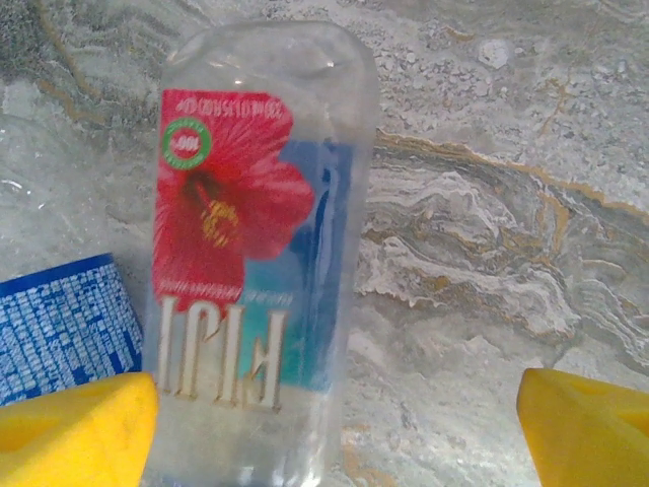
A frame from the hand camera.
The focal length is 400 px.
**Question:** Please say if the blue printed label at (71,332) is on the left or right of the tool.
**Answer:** Left

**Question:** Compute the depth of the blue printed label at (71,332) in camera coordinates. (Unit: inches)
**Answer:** Roughly 4.2 inches

